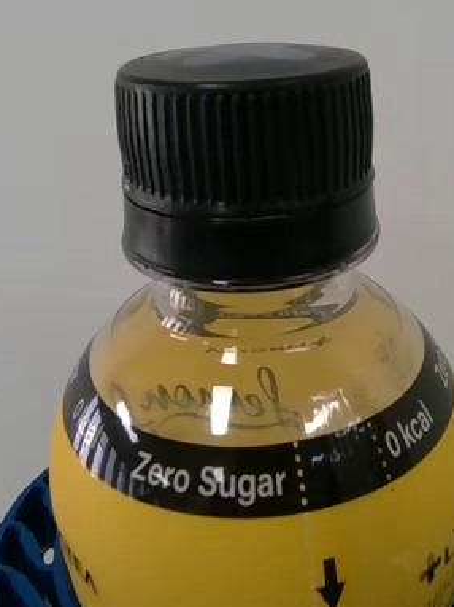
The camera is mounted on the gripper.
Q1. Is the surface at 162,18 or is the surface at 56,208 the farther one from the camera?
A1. the surface at 56,208

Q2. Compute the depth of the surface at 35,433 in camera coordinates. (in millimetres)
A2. 315 mm

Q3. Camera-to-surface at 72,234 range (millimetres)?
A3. 275 mm

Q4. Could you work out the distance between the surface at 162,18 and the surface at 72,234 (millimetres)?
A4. 99 mm

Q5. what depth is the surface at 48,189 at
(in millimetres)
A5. 271 mm

